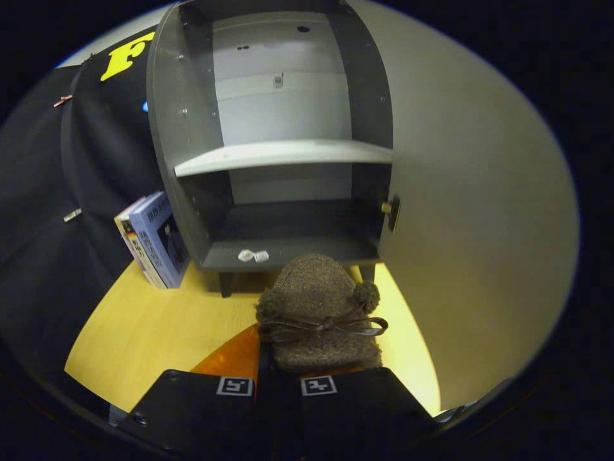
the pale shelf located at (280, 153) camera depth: 27.8cm
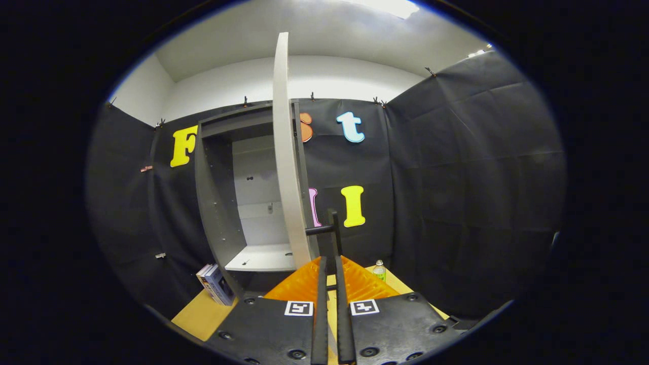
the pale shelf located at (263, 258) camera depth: 56.5cm
